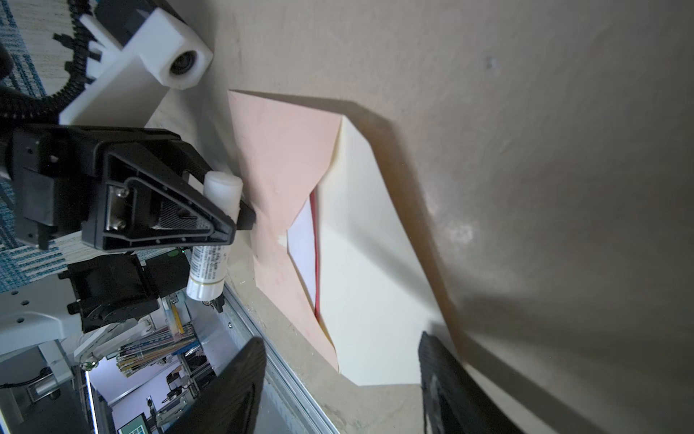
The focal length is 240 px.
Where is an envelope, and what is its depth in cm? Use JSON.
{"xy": [304, 151], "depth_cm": 11.7}
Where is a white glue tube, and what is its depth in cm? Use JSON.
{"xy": [222, 186], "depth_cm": 16.0}
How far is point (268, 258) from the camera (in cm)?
19.8
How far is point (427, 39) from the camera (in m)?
0.07
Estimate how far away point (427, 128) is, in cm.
7.6
